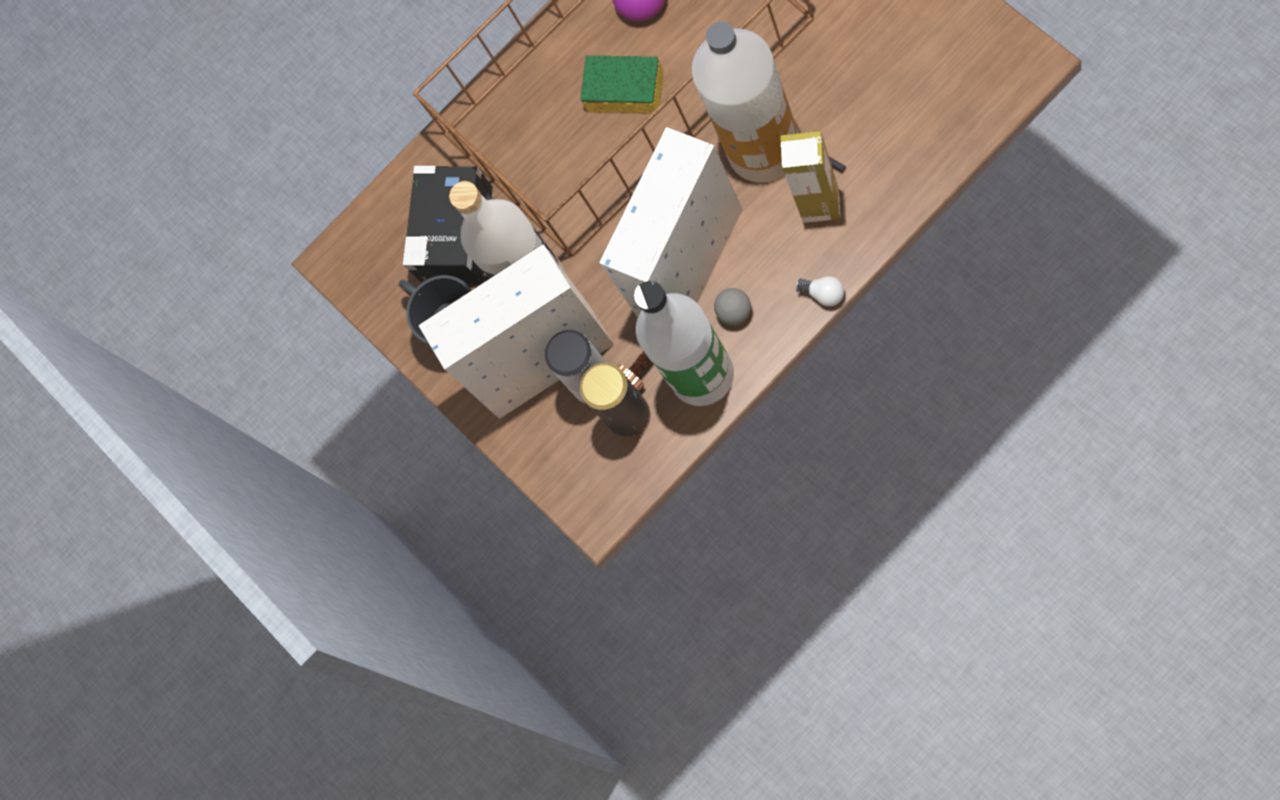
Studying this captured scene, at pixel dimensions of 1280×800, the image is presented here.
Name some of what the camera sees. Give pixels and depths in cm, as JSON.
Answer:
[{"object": "can", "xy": [615, 399], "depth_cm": 215.2}, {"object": "box", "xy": [440, 224], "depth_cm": 232.2}]

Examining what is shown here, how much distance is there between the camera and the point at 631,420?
2224mm

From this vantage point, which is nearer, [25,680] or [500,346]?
[500,346]

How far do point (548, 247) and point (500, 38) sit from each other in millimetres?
1210

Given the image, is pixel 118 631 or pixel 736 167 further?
pixel 118 631

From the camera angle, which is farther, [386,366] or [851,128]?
[386,366]

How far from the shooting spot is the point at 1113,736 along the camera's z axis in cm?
289.1

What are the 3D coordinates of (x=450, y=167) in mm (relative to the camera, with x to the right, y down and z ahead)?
(-224, -275, 2338)

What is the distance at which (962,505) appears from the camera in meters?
3.023

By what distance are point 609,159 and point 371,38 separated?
133.2 cm

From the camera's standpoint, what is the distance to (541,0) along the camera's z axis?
11.136ft

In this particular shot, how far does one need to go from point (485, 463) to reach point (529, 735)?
781 mm

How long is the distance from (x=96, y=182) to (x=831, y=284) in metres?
1.728

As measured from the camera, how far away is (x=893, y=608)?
3.005 metres

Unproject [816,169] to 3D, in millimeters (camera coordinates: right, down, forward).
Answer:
(191, -250, 2144)

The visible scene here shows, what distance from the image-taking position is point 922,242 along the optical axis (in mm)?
3143

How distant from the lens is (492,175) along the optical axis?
2.378 metres

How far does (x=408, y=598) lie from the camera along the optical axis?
8.513 ft
